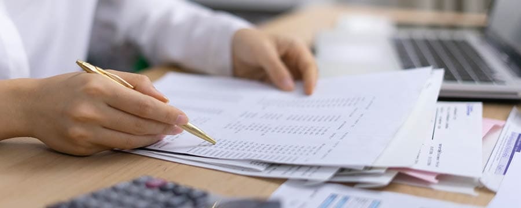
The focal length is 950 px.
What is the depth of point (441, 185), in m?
0.753
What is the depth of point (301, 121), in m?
0.865
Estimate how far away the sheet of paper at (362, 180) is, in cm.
74.8
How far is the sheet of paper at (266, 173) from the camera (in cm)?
76.4
